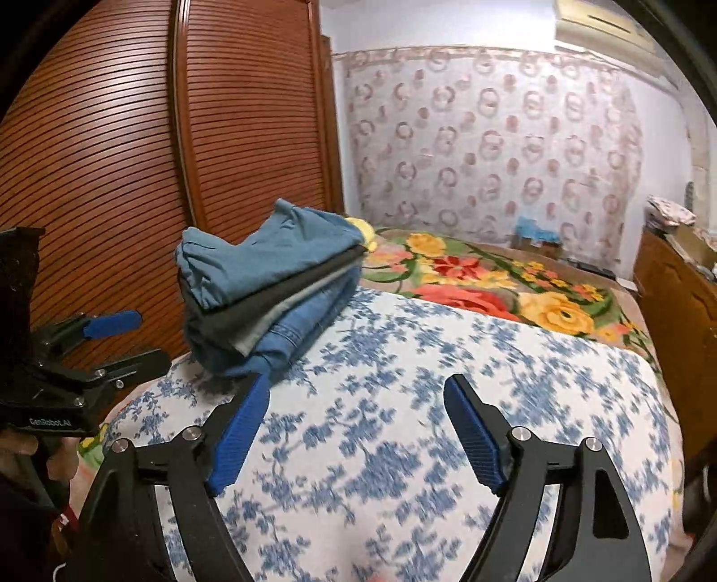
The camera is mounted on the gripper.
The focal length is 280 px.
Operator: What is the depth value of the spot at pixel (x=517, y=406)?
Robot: 12 inches
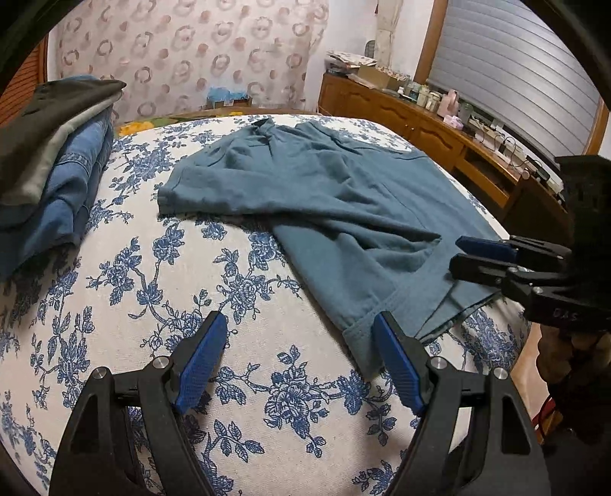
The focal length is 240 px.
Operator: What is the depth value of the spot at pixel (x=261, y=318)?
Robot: 5 inches
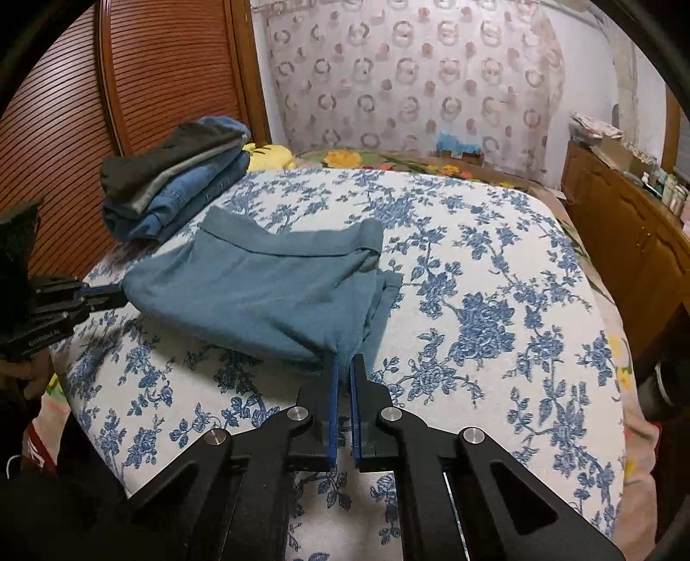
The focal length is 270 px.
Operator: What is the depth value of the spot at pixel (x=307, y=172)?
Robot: 16 inches
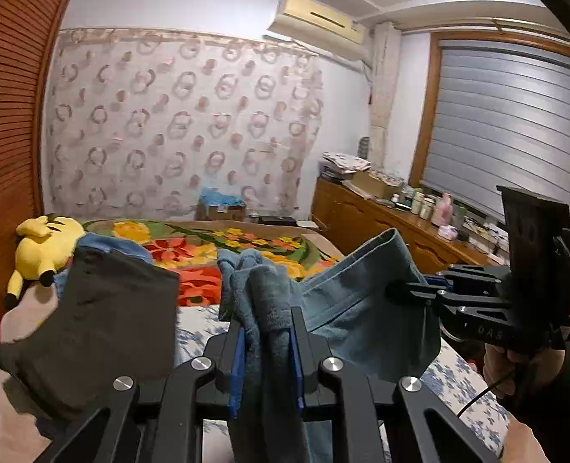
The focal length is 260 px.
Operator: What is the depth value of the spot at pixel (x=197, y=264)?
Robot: 38 inches
